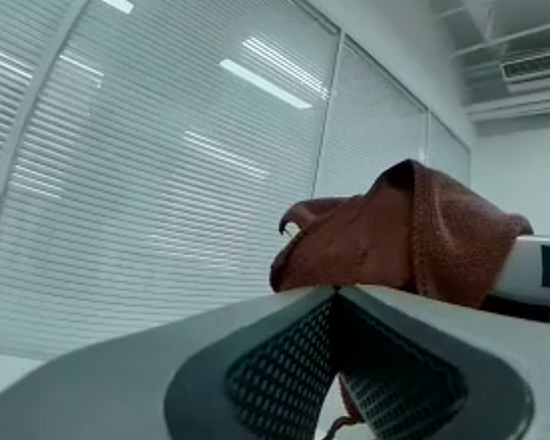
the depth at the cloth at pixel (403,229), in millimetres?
~150 mm.

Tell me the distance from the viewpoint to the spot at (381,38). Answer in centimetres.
~155.3 cm.

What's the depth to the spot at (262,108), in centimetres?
~113.9 cm.

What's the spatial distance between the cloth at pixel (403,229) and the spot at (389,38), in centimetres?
~198.4 cm.

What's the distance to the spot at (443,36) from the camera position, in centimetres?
~211.4 cm.

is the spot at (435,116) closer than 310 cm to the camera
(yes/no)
Yes.

